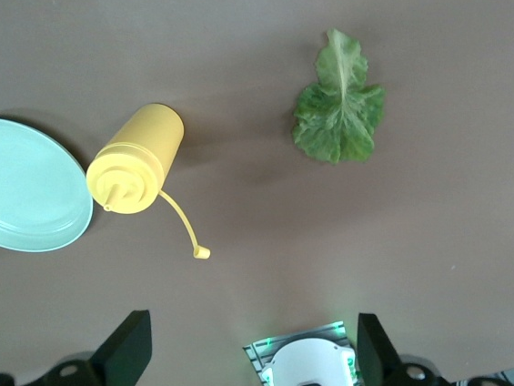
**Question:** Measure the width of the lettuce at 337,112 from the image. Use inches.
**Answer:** Something like 4.2in.

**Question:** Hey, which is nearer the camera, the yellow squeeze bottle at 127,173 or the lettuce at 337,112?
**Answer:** It's the yellow squeeze bottle.

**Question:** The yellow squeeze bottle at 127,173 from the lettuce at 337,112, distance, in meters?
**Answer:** My estimate is 0.264m.

